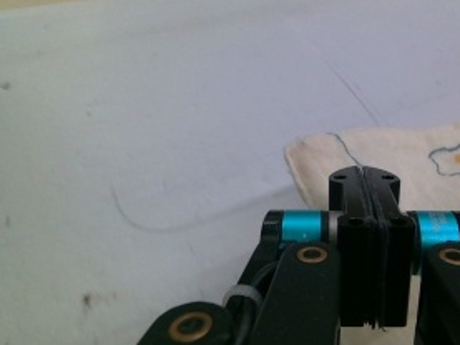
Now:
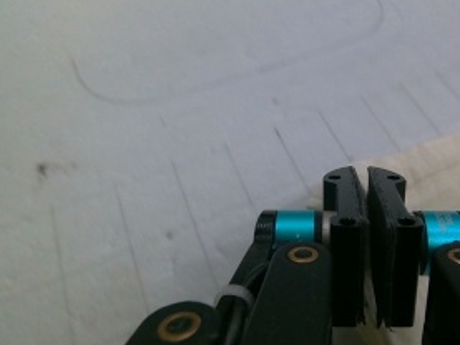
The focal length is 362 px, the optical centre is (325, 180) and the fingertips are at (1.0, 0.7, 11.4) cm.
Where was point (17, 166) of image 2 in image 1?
[65, 298]
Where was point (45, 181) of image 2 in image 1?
[89, 313]
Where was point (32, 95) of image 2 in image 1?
[78, 225]
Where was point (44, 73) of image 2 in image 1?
[88, 204]
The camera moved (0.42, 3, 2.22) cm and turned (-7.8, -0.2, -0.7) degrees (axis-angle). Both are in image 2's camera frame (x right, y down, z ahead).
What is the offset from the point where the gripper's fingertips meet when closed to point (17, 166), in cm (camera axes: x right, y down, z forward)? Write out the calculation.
Match in image 1: (65, 298)
Lens distortion: small
Corrected for the turn = (65, 298) rotated by (7.8, 0.2, 0.7) degrees = (74, 242)
Parallax in y = 242 − 166 = 76 px
Pixels from centre = 242 − 180 = 62 px
Depth = (focal length × move down − pixels from centre × move ahead) / parallax = (362 × 3 − 62 × 2.22) / 76 = (1086 − 137.64) / 76 = 948.36 / 76 = 12.5 cm
Right of the camera ≈ -10.8 cm
Down from the camera ≈ -0.5 cm
From the fingertips = (right, down, depth) − fingertips = (-10.8, -0.5, 12.5) − (1.0, 0.7, 11.4) = (-11.8, -1.2, 1.1) cm
Between the fingers? no
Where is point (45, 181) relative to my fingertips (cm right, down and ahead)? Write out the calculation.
Match in image 1: (89, 313)
Lens distortion: small
Corrected for the turn = (89, 313) rotated by (7.8, 0.2, 0.7) degrees = (99, 256)
Parallax in y = 256 − 181 = 75 px
Pixels from centre = 256 − 180 = 76 px
Depth = (focal length × move down − pixels from centre × move ahead) / parallax = (362 × 3 − 76 × 2.22) / 75 = (1086 − 168.72) / 75 = 917.28 / 75 = 12.2 cm
Right of the camera = (x − centre x) × depth / focal length = (45 − 325) × 12.2 / 362 = -9.4 cm
Down from the camera = (y − centre y) × depth / focal length = (181 − 180) × 12.2 / 362 = 0.0 cm
From the fingertips = (right, down, depth) − fingertips = (-9.4, 0.0, 12.2) − (1.0, 0.7, 11.4) = (-10.4, -0.7, 0.8) cm
Between the fingers? no
